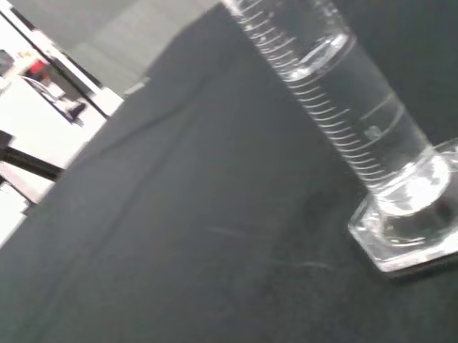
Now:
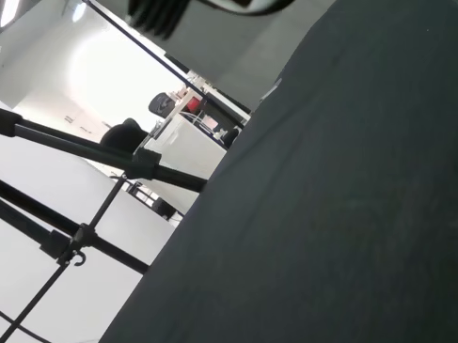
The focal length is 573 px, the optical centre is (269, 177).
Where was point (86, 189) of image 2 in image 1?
out of view
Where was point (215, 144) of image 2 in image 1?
[60, 116]
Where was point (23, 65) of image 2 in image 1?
out of view
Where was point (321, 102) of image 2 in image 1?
[189, 119]
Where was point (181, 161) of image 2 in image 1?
[21, 130]
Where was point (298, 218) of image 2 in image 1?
[164, 234]
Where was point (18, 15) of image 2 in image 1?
out of view
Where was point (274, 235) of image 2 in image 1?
[139, 246]
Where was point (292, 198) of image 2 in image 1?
[158, 212]
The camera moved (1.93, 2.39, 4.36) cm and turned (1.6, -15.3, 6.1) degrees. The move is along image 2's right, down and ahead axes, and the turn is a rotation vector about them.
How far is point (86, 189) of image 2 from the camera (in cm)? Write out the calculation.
In image 1: out of view, so can't triangulate
Depth by eye ≈ 252.4 cm
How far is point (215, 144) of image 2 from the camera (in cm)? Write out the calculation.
In image 1: (60, 116)
Lens distortion: small
With the camera's turn undone = (60, 116) rotated by (-1.6, 15.3, -6.1) degrees = (217, 149)
Shift in y = 149 - 144 = 5 px, too small to triangulate
Depth by eye ≈ 290.0 cm
